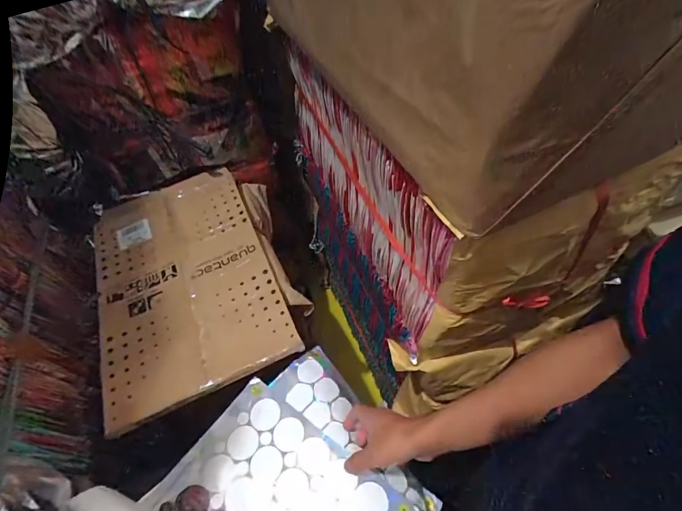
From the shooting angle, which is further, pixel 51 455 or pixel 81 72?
pixel 81 72

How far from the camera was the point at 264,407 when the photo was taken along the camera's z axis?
0.623m

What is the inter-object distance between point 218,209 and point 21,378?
451 millimetres

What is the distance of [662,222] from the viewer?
0.617m

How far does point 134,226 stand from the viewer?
0.849m

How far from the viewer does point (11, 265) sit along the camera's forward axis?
2.029 feet

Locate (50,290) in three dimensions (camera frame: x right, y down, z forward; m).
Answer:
(-0.531, 0.064, 0.684)

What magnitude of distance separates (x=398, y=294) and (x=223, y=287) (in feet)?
1.101

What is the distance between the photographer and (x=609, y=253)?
55.6 centimetres

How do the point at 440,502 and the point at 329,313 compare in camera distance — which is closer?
the point at 440,502

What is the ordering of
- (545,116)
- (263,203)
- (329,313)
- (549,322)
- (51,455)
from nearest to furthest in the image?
(545,116)
(51,455)
(549,322)
(263,203)
(329,313)

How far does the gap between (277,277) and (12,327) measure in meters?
0.421

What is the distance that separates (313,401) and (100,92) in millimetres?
709

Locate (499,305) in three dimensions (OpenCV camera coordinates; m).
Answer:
(0.222, 0.070, 0.523)

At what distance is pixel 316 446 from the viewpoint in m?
0.582

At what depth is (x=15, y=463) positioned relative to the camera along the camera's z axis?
48.6 cm

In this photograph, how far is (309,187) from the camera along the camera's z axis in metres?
1.159

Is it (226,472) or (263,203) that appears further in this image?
(263,203)

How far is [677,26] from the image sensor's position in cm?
25.2

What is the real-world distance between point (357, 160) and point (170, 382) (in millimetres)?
489

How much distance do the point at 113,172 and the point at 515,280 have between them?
0.894m

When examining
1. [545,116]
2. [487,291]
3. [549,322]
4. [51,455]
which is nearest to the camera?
[545,116]

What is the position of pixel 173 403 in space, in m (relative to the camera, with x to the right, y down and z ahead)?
(-0.270, 0.239, 0.604)
